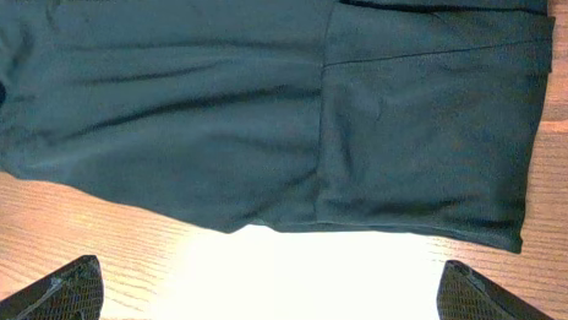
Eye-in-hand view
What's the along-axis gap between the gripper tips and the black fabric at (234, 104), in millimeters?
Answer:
216 mm
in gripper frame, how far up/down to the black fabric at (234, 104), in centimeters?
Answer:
2.7 cm down
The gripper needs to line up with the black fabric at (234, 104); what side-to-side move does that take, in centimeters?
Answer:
2.9 cm to the left
